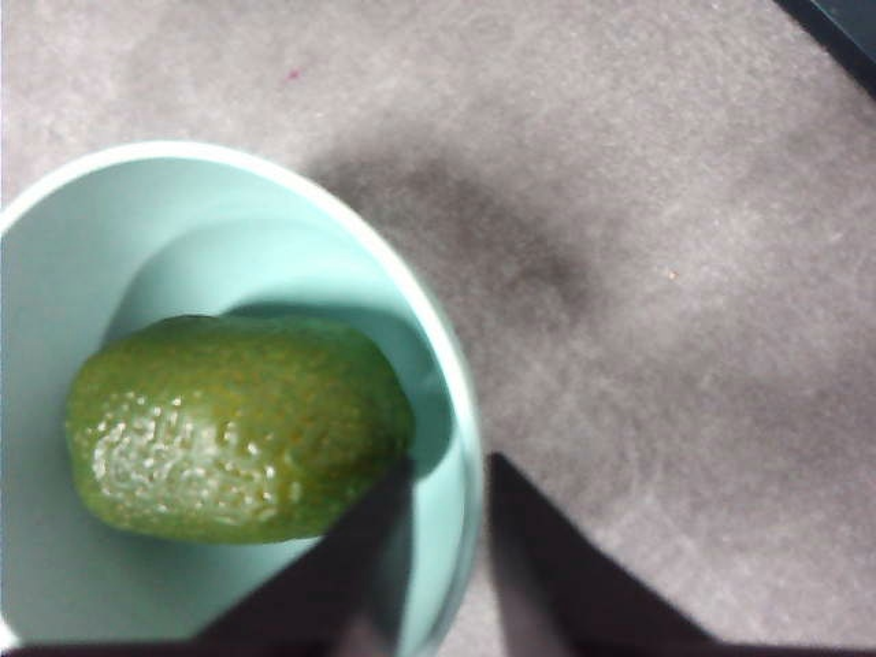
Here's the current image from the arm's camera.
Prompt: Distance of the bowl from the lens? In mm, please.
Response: The bowl sits about 140 millimeters away.

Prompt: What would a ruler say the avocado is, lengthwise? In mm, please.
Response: It's 71 millimeters long.

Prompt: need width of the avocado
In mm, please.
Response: About 47 millimeters across.

